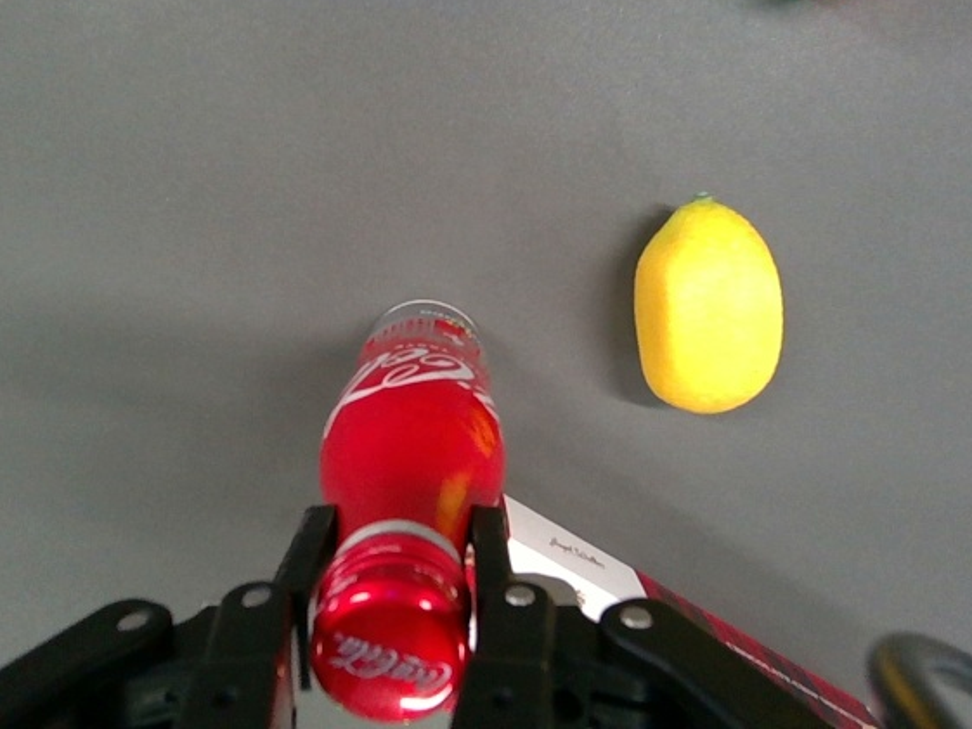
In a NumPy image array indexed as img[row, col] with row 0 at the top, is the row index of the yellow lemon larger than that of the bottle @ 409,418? no
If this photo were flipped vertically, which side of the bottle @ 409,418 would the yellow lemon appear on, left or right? right
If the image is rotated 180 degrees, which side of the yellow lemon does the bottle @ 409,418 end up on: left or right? right
